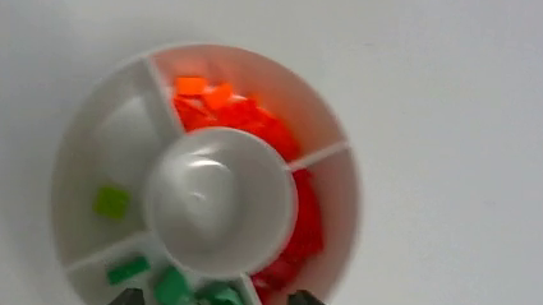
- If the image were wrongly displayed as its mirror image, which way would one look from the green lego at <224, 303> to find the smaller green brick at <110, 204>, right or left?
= right
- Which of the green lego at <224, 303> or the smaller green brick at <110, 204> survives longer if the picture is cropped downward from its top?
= the green lego
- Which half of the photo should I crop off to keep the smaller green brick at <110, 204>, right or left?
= right
